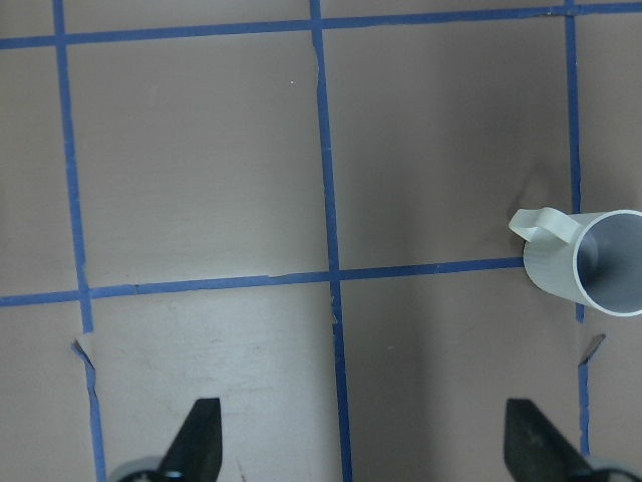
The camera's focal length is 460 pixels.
After going 0.1m forward, am I still short of the cup? Yes.
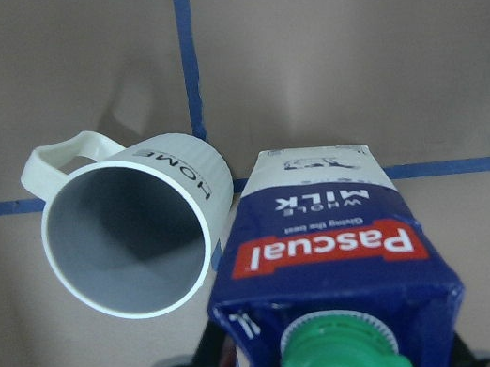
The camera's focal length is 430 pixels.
After going 0.08m forward, am I still short of the cup? Yes.
